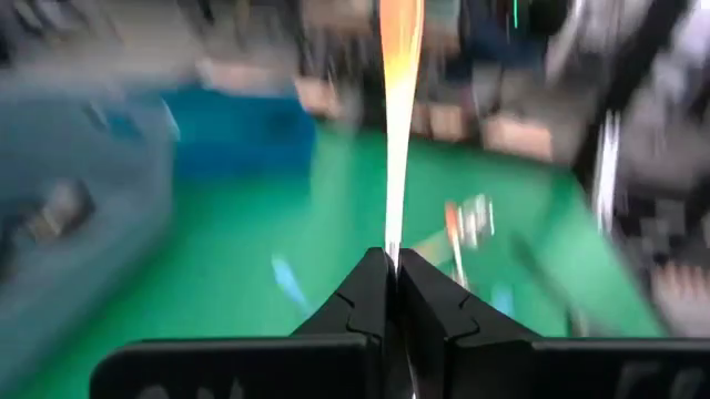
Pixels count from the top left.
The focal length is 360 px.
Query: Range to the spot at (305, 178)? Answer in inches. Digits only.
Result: 19.3
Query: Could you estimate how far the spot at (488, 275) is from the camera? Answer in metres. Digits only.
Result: 0.386
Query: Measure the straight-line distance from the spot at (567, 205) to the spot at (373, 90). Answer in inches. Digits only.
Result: 13.9
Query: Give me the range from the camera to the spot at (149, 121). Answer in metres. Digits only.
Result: 0.340
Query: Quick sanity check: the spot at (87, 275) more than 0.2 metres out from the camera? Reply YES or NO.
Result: YES
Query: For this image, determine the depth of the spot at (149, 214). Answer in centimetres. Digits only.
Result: 33.3
